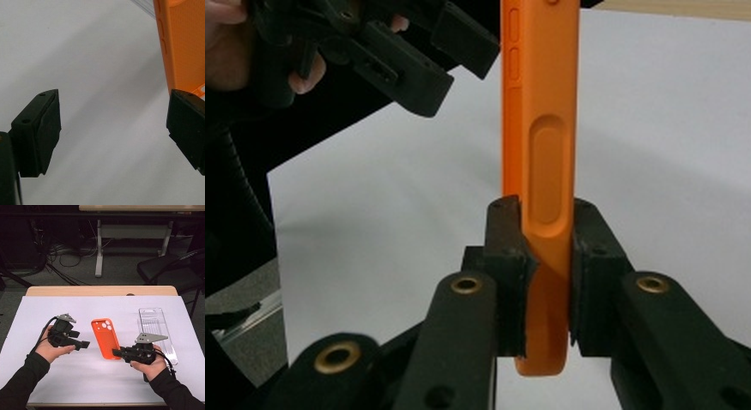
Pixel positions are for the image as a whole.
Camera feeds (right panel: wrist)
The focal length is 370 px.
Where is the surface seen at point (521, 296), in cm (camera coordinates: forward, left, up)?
(7.8, -0.9, -1.9)

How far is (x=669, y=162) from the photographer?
0.815 ft

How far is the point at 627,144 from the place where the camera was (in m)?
0.280

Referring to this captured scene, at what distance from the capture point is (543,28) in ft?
0.245

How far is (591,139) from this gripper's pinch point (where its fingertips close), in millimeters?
214

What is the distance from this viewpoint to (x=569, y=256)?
0.285 feet

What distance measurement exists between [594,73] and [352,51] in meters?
0.280

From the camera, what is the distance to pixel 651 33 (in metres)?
0.406

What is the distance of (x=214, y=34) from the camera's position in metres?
0.199

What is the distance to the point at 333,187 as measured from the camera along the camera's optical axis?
0.398 m

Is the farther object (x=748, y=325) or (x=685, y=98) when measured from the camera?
(x=685, y=98)

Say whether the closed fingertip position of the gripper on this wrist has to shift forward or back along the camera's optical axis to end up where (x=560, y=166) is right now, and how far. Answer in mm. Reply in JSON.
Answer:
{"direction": "back", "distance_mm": 28}

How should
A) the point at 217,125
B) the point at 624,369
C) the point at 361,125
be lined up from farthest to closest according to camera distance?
1. the point at 361,125
2. the point at 217,125
3. the point at 624,369

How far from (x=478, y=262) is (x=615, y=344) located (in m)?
0.035

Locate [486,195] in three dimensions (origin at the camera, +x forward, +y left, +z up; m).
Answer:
(0.296, -0.008, 0.007)

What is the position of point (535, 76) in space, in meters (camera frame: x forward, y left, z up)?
(0.078, -0.012, 0.027)

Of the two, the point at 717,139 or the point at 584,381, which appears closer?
the point at 584,381

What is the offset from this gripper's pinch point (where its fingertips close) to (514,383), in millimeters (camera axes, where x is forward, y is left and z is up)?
(69, 0, -79)

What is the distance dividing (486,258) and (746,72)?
0.330 m

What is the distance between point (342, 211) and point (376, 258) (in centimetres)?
9.0

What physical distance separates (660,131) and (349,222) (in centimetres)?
27.2

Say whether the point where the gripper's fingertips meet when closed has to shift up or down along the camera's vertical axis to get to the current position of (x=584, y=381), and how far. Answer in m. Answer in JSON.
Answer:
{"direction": "down", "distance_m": 0.074}

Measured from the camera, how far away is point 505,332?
0.079 m

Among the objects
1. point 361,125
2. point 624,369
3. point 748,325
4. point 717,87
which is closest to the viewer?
point 624,369

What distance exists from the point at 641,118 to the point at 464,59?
0.163 metres

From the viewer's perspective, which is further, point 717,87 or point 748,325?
point 717,87

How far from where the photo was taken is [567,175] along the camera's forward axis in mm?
83
